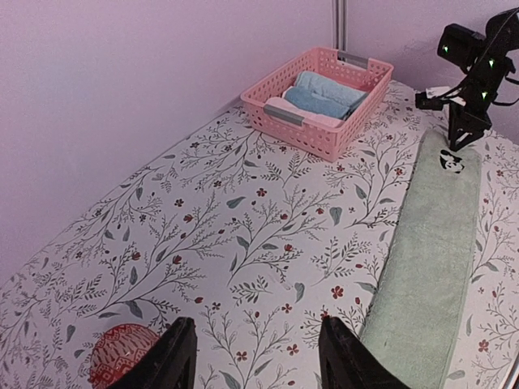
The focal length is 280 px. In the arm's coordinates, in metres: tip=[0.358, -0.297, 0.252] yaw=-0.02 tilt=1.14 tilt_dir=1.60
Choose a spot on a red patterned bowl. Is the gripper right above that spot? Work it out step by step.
Red patterned bowl: pixel (125, 344)
Going straight down, the gripper lands at: (283, 366)
Offset right in the picture ≈ -0.197 m
Offset up in the picture ≈ 0.015 m
Picture right, in the arm's axes = (cos(yaw), sin(yaw)) = (cos(-0.02), sin(-0.02)) = (1.000, -0.020)
Picture up, in the arm's axes = (-sin(yaw), cos(yaw)) = (0.020, 1.000)
Move = offset right × picture right + offset up × picture up = -0.197 × (1.000, -0.020) + 0.015 × (0.020, 1.000) = (-0.197, 0.019) m
Goal = tip + move = (0.358, -0.297) + (-0.197, 0.019) = (0.161, -0.278) m
Distance to move = √((-0.197)² + 0.019²) = 0.198 m
Lined up (within 0.02 m)? 0.198 ≥ 0.02, so no
